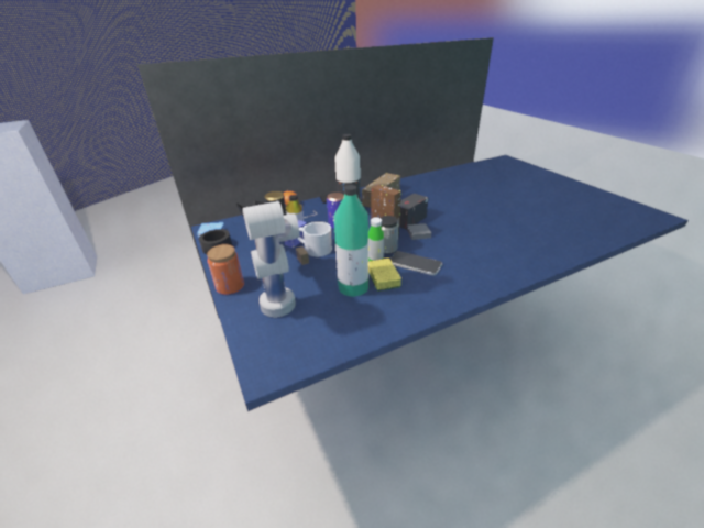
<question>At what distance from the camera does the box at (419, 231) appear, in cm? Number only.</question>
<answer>129.5</answer>
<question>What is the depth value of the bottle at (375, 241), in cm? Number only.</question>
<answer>112.8</answer>
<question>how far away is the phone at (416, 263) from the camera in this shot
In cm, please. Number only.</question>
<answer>115.8</answer>
